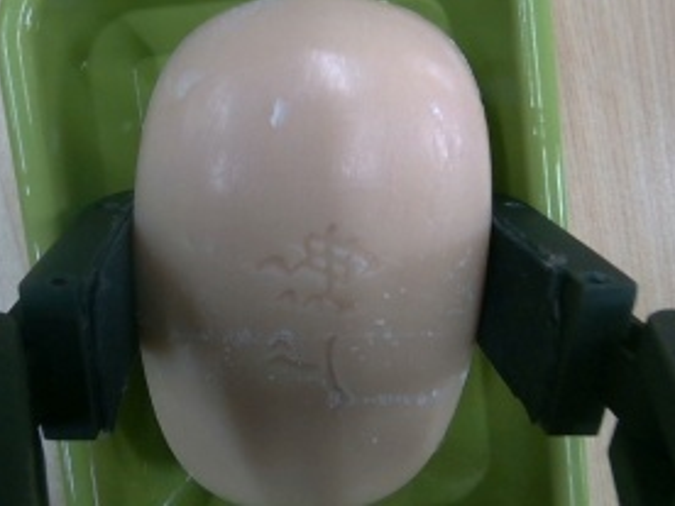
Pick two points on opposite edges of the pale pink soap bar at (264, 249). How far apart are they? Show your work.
Actual size: about 5.4 cm
Endpoints: (135, 249), (485, 249)
Size in pixels = 485 - 135 = 350 px
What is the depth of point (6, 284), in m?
0.124
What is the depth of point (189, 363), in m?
0.083
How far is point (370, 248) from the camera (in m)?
0.074
